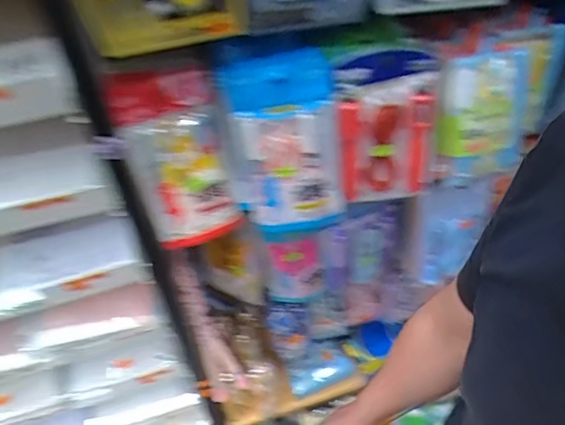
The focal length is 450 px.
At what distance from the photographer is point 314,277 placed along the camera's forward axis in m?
0.939

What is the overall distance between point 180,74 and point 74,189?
0.738ft

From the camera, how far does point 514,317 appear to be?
0.922 feet

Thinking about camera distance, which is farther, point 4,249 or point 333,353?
point 333,353

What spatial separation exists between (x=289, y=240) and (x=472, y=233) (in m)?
0.377

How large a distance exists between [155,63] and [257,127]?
0.562 feet

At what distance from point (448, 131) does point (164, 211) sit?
0.470 meters

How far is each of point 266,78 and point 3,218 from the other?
1.320 feet

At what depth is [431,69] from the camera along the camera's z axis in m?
0.715

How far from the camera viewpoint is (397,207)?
0.897 meters

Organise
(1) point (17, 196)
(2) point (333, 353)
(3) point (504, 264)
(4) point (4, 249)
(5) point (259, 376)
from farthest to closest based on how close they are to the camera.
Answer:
(2) point (333, 353), (5) point (259, 376), (4) point (4, 249), (1) point (17, 196), (3) point (504, 264)

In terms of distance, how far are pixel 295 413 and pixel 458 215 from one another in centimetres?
64.8

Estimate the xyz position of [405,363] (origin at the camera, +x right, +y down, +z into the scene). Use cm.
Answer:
(14.8, 18.1, 54.5)

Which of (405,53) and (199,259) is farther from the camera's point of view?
(199,259)

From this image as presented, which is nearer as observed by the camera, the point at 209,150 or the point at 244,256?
the point at 209,150

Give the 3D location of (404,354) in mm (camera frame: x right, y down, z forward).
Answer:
(147, 171, 548)

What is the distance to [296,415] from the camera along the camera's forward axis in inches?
46.09

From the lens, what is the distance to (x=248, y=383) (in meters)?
1.009

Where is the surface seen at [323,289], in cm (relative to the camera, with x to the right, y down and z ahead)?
(8.9, 16.6, 97.5)

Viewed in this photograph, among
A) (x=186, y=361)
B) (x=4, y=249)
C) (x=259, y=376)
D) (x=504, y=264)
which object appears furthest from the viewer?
(x=259, y=376)

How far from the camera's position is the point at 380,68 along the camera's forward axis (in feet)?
2.349

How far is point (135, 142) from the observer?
65.8 centimetres

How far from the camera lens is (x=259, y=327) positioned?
1182mm
